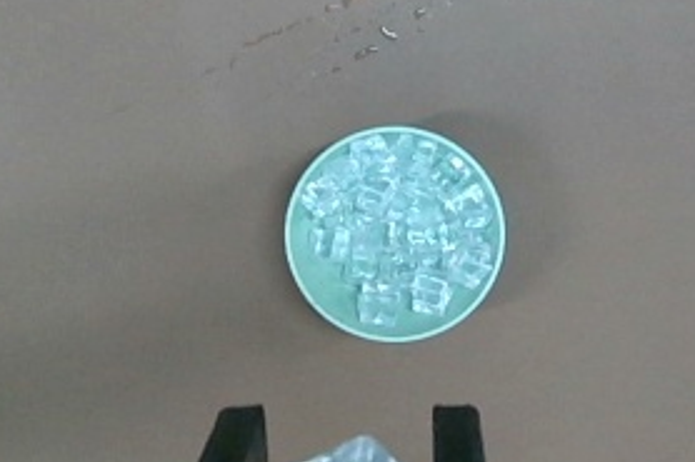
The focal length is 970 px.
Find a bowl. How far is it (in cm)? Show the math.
Location: (398, 228)
Edges: (286, 234), (503, 234)
Size in pixels = 503 − 286 = 217 px
Real size ≈ 13.5 cm
Distance from the camera = focal length × real size ÷ size in pixels = 970 × 13.5 ÷ 217 = 60.3 cm
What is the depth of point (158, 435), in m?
0.658
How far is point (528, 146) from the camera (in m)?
0.640
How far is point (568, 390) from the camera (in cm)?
65.7
